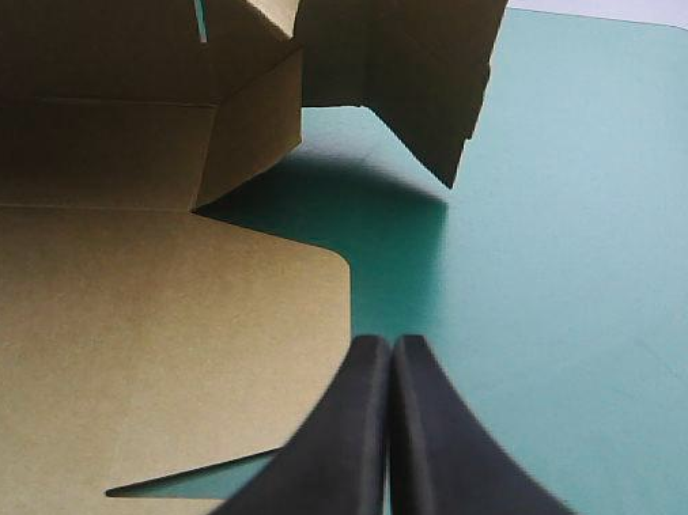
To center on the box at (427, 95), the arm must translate right.
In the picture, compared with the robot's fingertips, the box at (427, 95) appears higher.
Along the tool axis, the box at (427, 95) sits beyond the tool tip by 0.26 metres.
